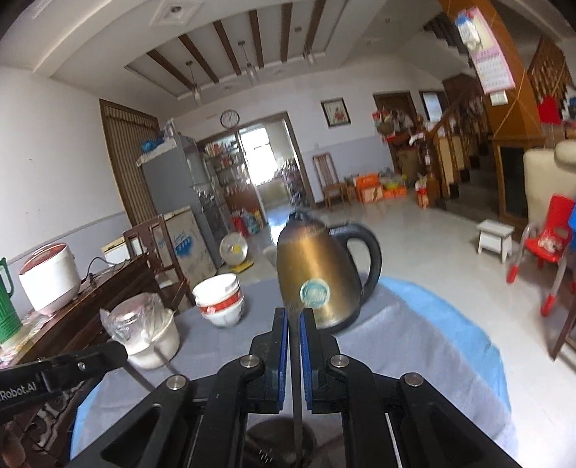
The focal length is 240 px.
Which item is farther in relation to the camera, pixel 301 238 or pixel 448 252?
pixel 448 252

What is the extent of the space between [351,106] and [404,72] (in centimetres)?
166.6

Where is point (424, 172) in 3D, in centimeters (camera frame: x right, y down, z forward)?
(218.5, -103.1, 333.0)

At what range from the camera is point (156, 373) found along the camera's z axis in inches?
16.79

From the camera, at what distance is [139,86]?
89.78 inches

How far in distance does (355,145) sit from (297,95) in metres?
1.493

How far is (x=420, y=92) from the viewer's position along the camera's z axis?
4.086 m

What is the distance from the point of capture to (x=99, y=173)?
71.27 inches

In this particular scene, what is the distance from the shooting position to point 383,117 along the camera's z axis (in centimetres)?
422.3

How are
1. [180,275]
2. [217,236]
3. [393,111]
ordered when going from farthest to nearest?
[393,111]
[217,236]
[180,275]

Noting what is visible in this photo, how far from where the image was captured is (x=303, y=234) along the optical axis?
1.363 feet

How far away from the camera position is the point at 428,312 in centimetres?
37.2

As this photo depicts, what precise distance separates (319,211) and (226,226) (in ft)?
5.720

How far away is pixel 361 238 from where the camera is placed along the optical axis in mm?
435

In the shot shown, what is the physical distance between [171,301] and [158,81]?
305.1cm

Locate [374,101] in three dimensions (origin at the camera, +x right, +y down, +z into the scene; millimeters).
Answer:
(1747, -2768, 4160)

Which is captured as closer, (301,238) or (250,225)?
(301,238)
